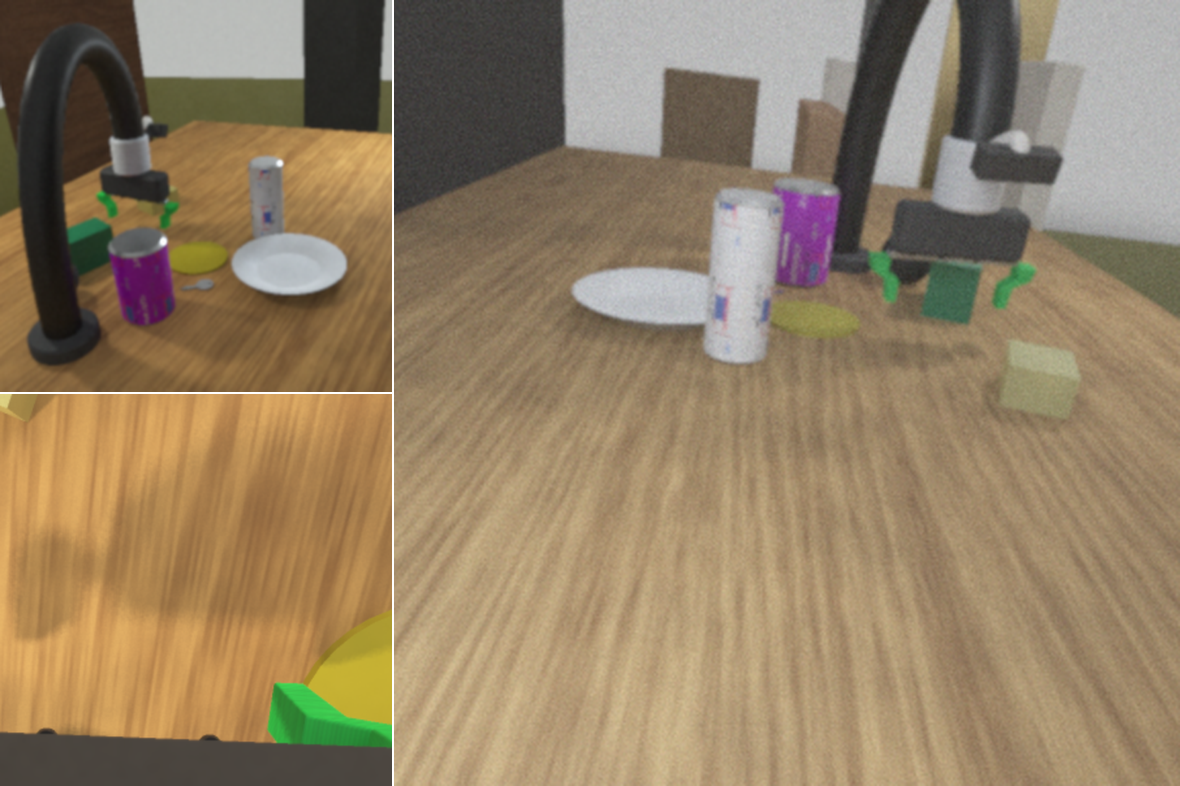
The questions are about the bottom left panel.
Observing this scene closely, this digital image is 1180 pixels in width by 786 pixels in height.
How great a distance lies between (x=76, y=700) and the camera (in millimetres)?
175

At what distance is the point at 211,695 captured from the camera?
0.612 ft

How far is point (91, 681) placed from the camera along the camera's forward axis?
17.4cm

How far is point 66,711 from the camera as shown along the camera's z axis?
0.576 ft

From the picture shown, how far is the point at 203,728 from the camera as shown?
0.623 ft

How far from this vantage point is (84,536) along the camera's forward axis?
15.9 centimetres

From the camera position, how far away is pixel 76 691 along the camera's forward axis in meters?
0.174

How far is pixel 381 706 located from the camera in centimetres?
19.8

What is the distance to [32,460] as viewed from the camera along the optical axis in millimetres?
149
